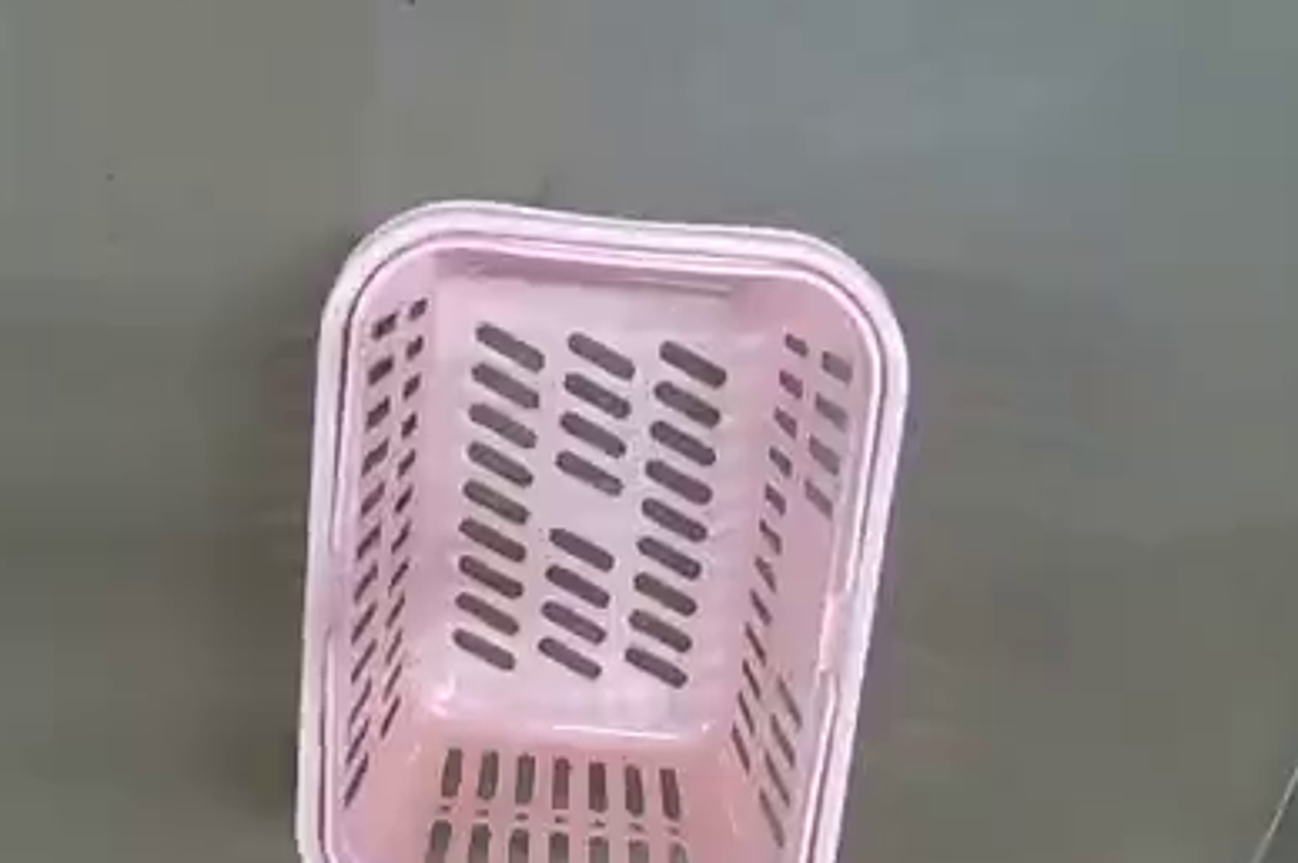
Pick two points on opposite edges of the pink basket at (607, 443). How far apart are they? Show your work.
Actual span: about 19.7 cm
Opposite edges: (310, 562), (872, 616)
Span in pixels = sqrt((872 - 310)^2 + (616 - 562)^2) = 565 px
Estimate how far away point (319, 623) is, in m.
0.458
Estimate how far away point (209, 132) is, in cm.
56.7
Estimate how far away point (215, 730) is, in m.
0.632
